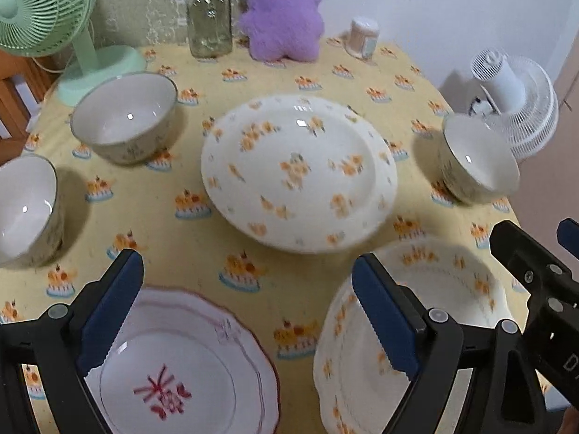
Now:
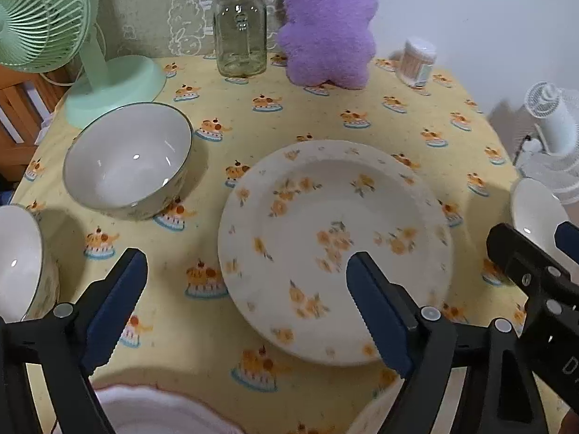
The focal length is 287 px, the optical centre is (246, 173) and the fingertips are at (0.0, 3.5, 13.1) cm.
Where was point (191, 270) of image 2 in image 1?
[179, 197]
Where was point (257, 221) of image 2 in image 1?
[230, 153]
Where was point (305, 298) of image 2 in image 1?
[274, 207]
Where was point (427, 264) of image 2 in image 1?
[375, 179]
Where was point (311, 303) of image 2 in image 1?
[280, 211]
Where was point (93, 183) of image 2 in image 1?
[95, 133]
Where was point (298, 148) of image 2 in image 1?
[260, 101]
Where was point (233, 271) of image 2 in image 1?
[214, 185]
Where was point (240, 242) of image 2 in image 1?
[218, 166]
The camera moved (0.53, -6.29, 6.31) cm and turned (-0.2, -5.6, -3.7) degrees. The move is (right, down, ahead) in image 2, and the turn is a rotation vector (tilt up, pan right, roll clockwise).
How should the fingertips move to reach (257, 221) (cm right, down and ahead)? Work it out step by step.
Same point in image 1: (230, 153)
Lens distortion: small
Without the rotation = (230, 153) rotated by (0.2, 5.6, 3.7) degrees = (259, 152)
Parallax in y = 152 - 221 = -69 px
Pixels from centre = 152 - 173 = -21 px
Depth = (focal length * move down - pixels from centre * move ahead) / parallax = (287 * (-6.29) - (-21) * 6.31) / (-69) = (-1805.23 - (-132.51)) / (-69) = -1672.72 / (-69) = 24.2 cm
Right of the camera = (x - centre x) * depth / focal length = (257 - 246) * 24.2 / 287 = 0.9 cm
Down from the camera = (y - centre y) * depth / focal length = (221 - 173) * 24.2 / 287 = 4.0 cm
Offset = (right, down, depth) - fingertips = (0.9, 4.0, 24.2) - (0.0, 3.5, 13.1) = (0.9, 0.5, 11.1) cm
Between the fingers? no
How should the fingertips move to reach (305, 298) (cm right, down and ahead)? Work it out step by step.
Same point in image 1: (274, 207)
Lens distortion: too large to triangulate
Depth ≈ 20.9 cm
Right of the camera ≈ 4.7 cm
Down from the camera ≈ 9.9 cm
Offset = (right, down, depth) - fingertips = (4.7, 9.9, 20.9) - (0.0, 3.5, 13.1) = (4.7, 6.4, 7.8) cm
Between the fingers? no
